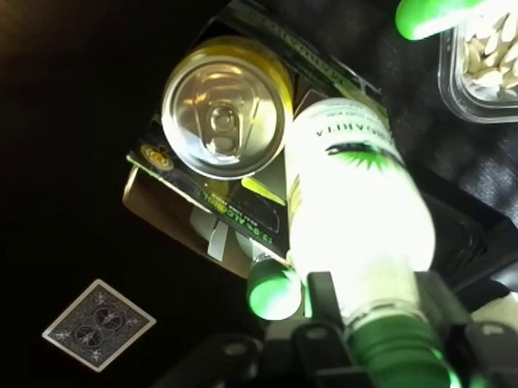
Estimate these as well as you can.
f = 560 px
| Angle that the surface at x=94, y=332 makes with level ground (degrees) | 1 degree |
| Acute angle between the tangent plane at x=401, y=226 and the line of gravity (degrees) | 39 degrees |
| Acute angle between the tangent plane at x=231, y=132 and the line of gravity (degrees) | 82 degrees |
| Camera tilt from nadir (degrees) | 26 degrees |
